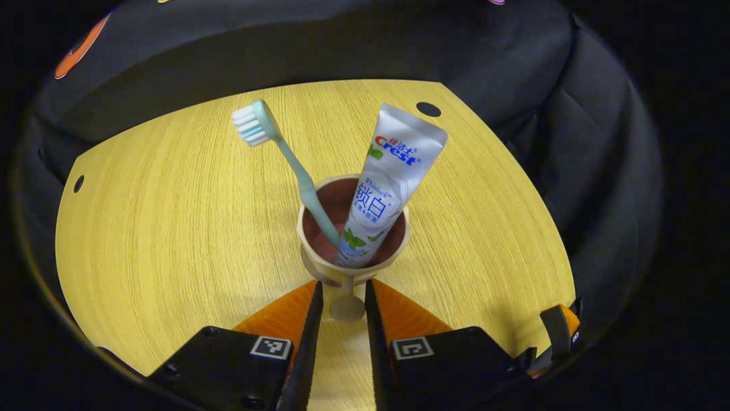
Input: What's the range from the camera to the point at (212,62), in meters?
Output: 0.257m
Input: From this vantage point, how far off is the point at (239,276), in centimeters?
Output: 25.0cm
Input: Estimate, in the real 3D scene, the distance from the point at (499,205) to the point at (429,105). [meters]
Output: 0.315m
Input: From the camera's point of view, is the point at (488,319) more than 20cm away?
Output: yes
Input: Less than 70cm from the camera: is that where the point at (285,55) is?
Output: yes
